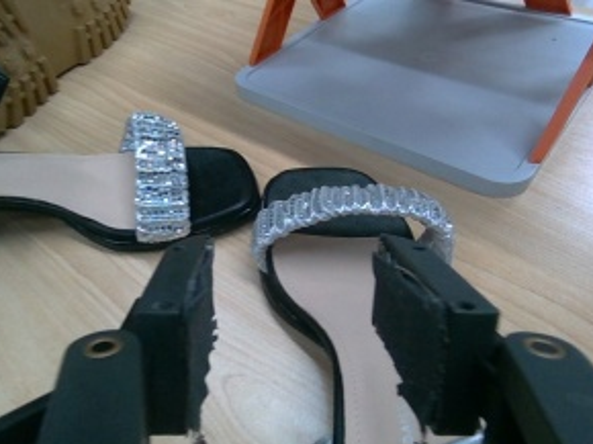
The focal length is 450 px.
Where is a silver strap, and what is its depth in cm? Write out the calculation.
Pixel: (154, 138)
Edge pixels: (137, 179), (187, 170)
Size in the image = sqrt((187 - 137)^2 + (179 - 170)^2) = 51 px
Physical size ≈ 2.9 cm
Depth = focal length * physical size / size in the image = 450 * 2.9 / 51 = 25.6 cm
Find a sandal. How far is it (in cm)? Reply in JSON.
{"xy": [328, 213], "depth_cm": 21.4}
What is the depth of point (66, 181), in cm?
28.3
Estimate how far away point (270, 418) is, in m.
0.198
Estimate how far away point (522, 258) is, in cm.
24.2
